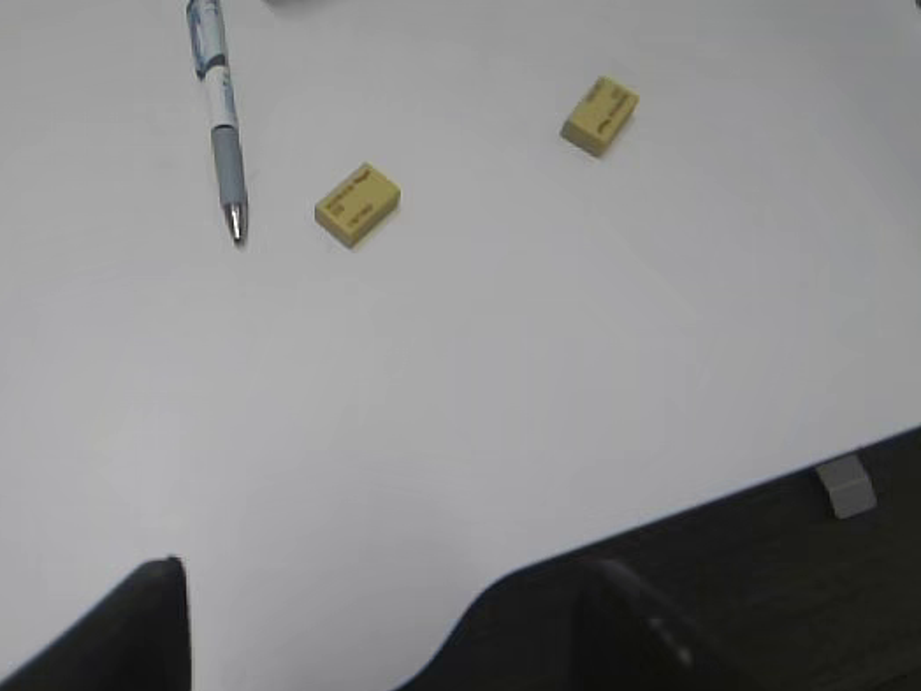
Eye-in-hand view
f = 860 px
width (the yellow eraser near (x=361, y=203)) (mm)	22
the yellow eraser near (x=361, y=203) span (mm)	33
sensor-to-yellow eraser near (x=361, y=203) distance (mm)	361
